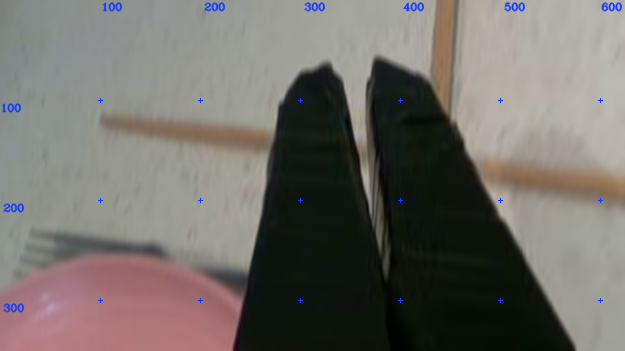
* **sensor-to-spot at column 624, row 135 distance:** 26.9 cm
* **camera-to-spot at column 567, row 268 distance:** 25.7 cm
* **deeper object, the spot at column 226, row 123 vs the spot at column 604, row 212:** the spot at column 226, row 123
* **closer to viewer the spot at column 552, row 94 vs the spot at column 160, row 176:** the spot at column 552, row 94
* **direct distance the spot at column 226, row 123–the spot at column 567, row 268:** 16.0 cm
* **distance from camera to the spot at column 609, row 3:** 29.2 cm
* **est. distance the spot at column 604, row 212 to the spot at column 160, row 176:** 18.7 cm
